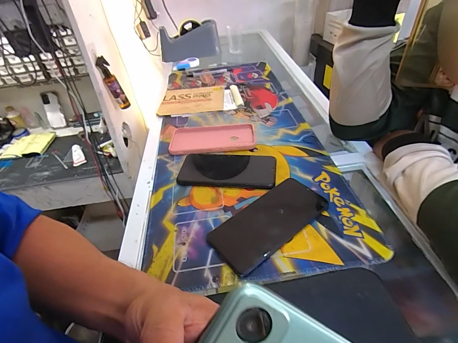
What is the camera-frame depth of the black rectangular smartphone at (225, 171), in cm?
44.8
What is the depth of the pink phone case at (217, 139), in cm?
52.1
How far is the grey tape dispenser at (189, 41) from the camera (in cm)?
91.6
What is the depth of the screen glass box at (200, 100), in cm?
66.7
